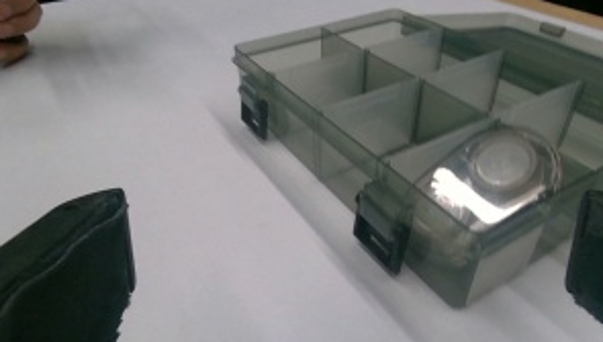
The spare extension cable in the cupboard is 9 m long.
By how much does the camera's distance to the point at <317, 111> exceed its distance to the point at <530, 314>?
0.041 meters
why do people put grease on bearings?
Grease reduces friction and wear between the moving parts.
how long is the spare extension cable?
9 m
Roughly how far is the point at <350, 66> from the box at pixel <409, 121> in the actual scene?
0.051 meters
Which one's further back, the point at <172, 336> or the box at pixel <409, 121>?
the box at pixel <409, 121>
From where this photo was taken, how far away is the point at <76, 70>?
0.355 meters
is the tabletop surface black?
No, it's white
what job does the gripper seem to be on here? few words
moving a shiny item in or out of an organizer
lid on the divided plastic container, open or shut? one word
Open
